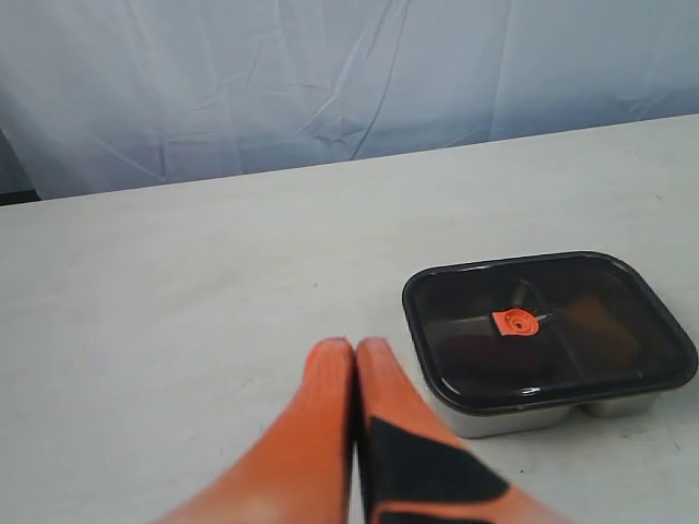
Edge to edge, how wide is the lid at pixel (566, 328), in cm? 22.2 cm
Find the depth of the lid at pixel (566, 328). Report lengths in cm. 47.2 cm
